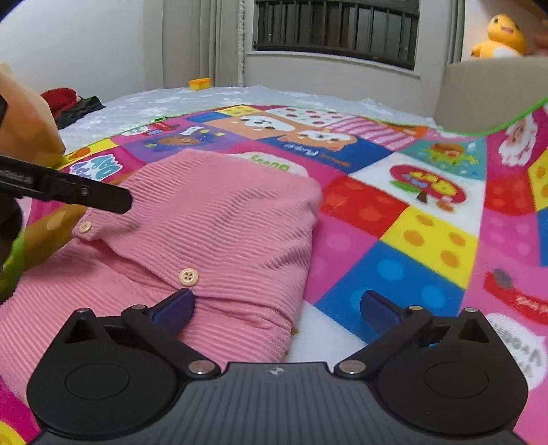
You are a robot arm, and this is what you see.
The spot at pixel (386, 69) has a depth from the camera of 153 cm.
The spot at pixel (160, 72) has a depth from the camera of 161 cm.
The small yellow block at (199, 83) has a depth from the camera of 115 cm.
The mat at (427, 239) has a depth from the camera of 22 cm.
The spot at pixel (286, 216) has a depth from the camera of 18 cm.
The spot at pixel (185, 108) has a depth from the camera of 74 cm.
